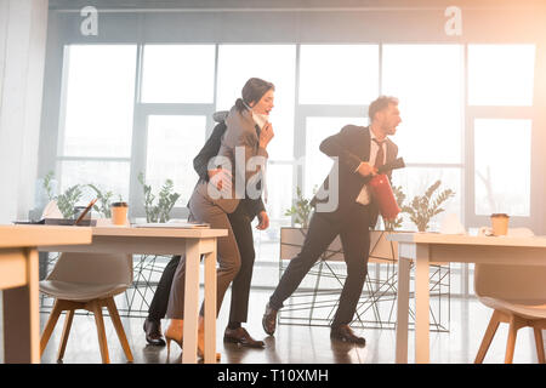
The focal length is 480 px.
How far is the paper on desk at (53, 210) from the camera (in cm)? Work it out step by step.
Edges: (41, 217), (63, 217)
Actual size ≈ 8.2 cm
Size in pixels = 63 - 41 = 22 px
Distance from the camera = focal length * actual size / size in pixels = 480 * 8.2 / 22 = 178.9 cm
